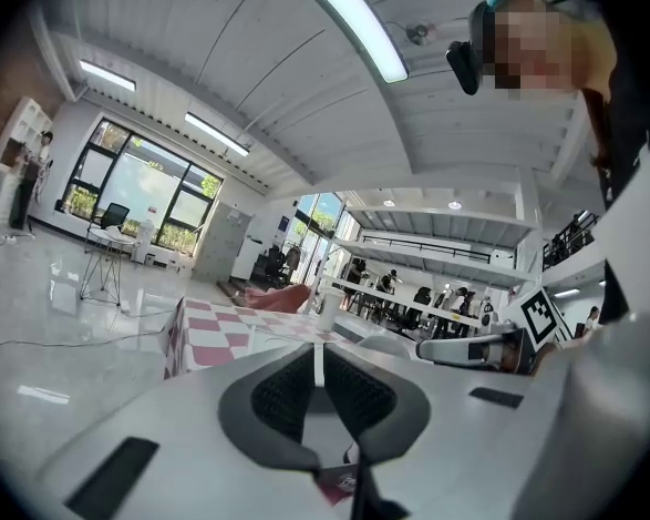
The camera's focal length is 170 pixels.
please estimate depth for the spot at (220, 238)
3.43 m.
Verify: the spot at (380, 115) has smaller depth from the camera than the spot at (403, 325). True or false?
True.
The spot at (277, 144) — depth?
2.50 m.
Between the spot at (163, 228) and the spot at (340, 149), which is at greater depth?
The spot at (163, 228).
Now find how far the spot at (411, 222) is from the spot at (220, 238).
3.74 m.
